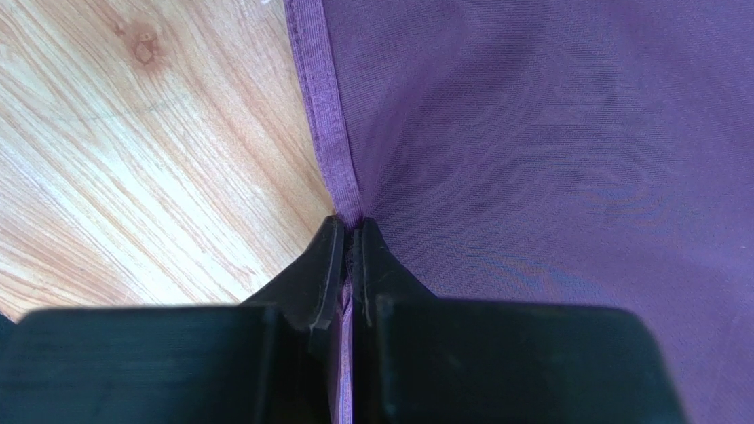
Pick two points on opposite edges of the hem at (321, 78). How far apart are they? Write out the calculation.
Physical size: about 1.1 cm
Edges: (299, 83), (336, 76)
Size in pixels = sqrt((336 - 299)^2 + (83 - 76)^2) = 38 px
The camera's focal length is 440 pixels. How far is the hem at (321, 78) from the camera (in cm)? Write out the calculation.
Depth = focal length * physical size / size in pixels = 440 * 1.1 / 38 = 12.7 cm
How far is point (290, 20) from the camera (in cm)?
12.9
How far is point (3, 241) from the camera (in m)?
0.156
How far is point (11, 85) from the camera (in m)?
0.136
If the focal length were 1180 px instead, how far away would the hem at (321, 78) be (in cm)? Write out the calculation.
Depth = focal length * physical size / size in pixels = 1180 * 1.1 / 38 = 34.2 cm
